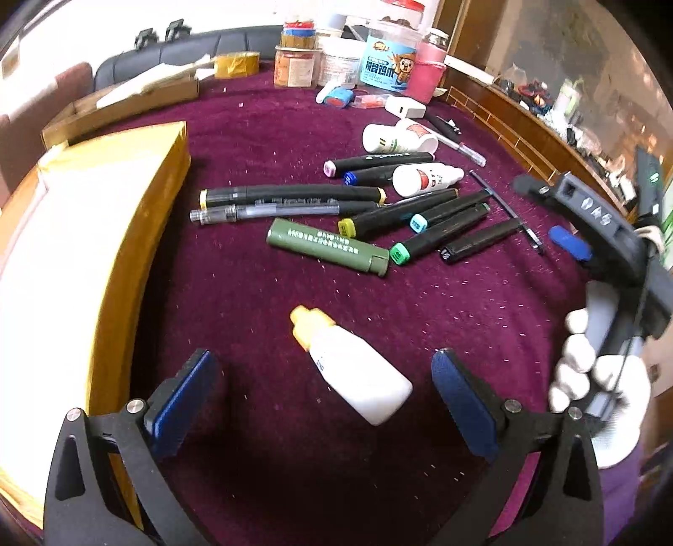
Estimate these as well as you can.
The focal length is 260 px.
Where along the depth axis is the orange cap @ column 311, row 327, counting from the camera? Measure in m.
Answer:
0.124 m.
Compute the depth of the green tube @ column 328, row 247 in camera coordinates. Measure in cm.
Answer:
16.2 cm.
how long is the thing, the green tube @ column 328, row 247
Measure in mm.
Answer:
79 mm.
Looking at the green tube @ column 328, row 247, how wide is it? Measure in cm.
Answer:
2.0 cm.
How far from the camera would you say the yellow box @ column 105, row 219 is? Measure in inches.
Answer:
6.0 in.
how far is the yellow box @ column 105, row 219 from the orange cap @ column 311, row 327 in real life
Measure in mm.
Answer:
189 mm.
